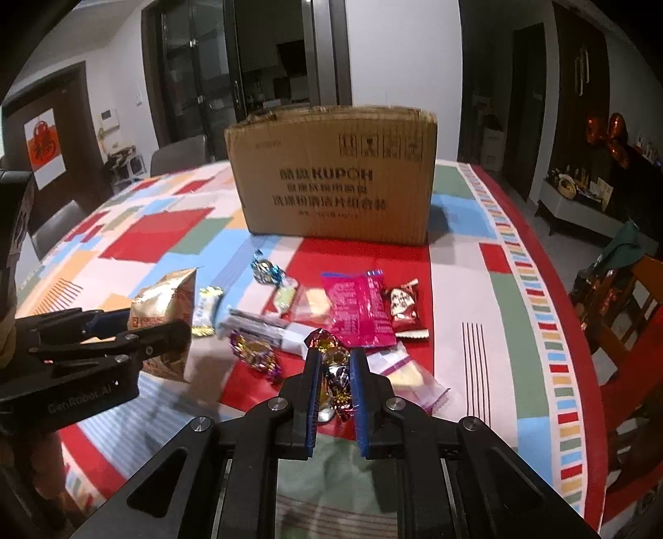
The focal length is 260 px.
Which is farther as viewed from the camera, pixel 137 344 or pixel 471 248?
pixel 471 248

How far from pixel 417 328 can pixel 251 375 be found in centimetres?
13.7

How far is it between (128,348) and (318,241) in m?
0.253

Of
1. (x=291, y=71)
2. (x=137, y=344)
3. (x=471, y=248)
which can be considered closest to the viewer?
(x=137, y=344)

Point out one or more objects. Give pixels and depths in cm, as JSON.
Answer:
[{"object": "foil-wrapped candy", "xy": [334, 365], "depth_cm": 12.4}, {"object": "tabletop", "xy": [515, 218], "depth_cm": 33.8}, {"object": "cardboard box", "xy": [336, 174], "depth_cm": 24.9}]

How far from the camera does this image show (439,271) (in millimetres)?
259

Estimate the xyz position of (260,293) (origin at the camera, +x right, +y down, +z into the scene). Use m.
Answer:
(-0.076, 0.008, 0.253)

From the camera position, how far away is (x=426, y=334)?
190mm

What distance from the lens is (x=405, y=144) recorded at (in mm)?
209

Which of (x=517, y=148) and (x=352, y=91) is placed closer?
(x=352, y=91)

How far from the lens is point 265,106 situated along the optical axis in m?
2.726

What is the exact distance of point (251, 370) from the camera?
0.189 metres

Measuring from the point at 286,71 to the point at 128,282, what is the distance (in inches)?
155.31

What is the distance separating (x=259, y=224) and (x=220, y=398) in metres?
0.226

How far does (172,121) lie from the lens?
1414 millimetres

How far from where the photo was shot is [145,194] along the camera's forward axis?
636 mm

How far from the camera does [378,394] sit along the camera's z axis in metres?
0.080

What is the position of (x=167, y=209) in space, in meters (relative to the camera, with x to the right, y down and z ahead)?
(-0.385, -0.175, 0.476)
